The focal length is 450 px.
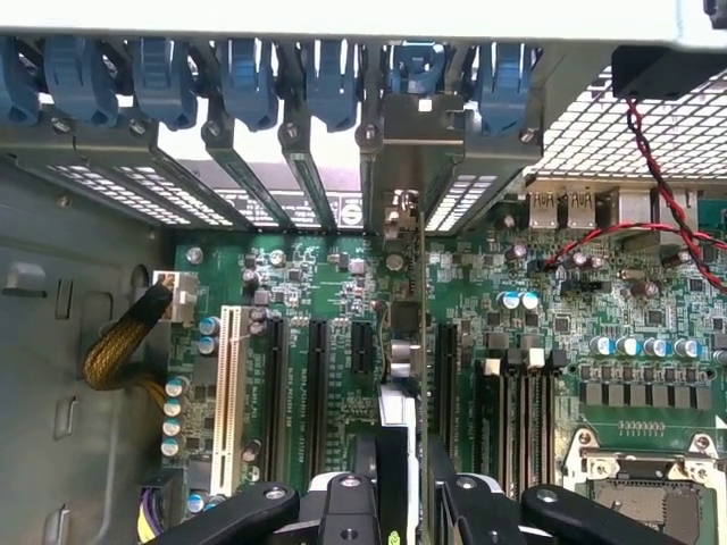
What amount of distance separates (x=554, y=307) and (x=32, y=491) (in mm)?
223

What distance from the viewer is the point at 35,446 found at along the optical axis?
0.477 feet

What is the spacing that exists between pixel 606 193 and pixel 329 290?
137 millimetres

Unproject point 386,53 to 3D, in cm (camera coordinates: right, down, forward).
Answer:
(0.6, -5.4, 10.8)

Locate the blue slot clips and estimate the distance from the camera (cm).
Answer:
(329, 81), 10.3 cm

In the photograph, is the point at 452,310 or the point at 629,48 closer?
the point at 629,48

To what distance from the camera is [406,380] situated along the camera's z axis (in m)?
0.174

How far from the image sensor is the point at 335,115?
4.25 inches

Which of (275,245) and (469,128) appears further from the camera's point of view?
(275,245)

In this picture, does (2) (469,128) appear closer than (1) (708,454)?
Yes

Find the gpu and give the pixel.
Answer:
(423, 340)

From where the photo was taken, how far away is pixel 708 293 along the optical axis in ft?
0.719

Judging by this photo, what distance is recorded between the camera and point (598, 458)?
0.683 ft

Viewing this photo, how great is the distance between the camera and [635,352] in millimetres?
211

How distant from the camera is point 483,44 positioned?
0.338 feet

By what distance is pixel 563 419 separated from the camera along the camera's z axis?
0.214m

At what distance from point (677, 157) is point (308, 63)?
14.4 centimetres

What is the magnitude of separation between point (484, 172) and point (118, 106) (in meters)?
0.100

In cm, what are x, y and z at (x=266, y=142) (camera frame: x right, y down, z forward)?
(-2.6, -3.7, 12.1)
